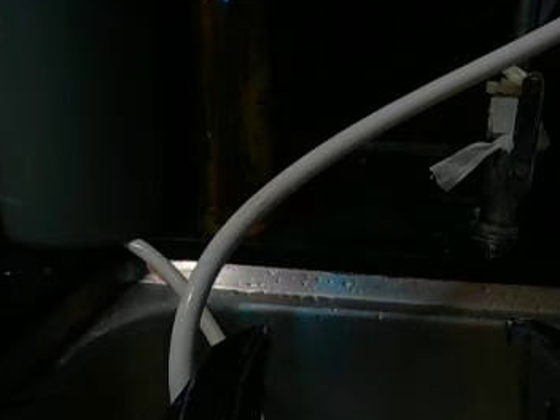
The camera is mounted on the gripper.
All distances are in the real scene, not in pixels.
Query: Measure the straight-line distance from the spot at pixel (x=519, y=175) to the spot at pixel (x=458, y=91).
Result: Approximately 10.1 cm
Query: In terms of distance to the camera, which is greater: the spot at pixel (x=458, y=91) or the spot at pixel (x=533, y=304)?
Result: The spot at pixel (x=533, y=304)
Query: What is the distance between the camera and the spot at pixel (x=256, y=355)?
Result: Approximately 9.7 cm
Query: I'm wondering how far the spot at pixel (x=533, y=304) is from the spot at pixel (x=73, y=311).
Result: Approximately 29.1 cm
